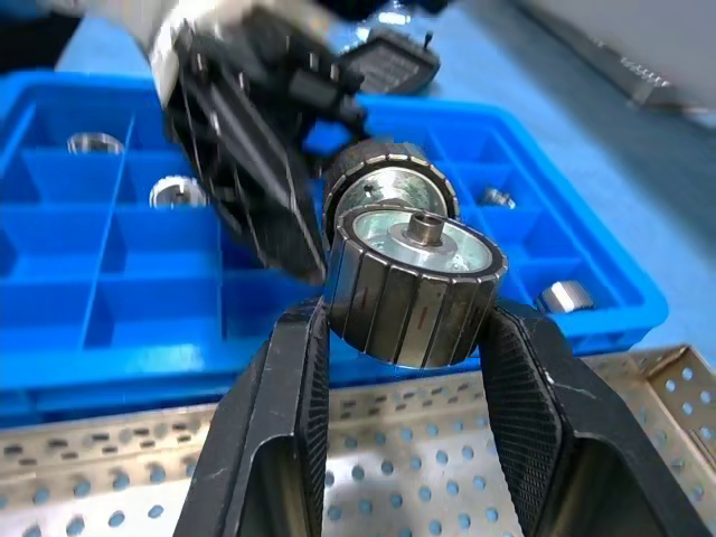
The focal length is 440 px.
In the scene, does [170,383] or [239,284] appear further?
[239,284]

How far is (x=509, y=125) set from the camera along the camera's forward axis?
0.335 m

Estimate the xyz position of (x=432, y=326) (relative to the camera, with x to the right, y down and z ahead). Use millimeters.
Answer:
(15, 11, 83)

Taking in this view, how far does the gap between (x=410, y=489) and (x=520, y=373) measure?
15.3cm

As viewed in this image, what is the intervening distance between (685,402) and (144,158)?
0.340m

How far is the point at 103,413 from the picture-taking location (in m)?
0.169

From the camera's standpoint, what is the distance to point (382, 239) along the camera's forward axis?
0.087 meters

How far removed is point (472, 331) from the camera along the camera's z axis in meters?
0.087

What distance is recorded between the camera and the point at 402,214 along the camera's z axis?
0.327 feet

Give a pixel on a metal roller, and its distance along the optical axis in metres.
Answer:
(415, 286), 0.079 metres

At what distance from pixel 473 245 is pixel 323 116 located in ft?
0.293

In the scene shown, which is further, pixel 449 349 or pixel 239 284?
pixel 239 284

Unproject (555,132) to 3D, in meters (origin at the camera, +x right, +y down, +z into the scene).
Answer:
(0.218, -0.147, 0.471)

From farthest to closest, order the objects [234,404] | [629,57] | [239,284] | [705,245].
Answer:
[629,57] → [705,245] → [239,284] → [234,404]

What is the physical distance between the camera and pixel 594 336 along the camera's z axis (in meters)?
0.220

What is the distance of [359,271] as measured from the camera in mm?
83

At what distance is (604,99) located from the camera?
1.873 ft

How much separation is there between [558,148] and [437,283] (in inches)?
17.19
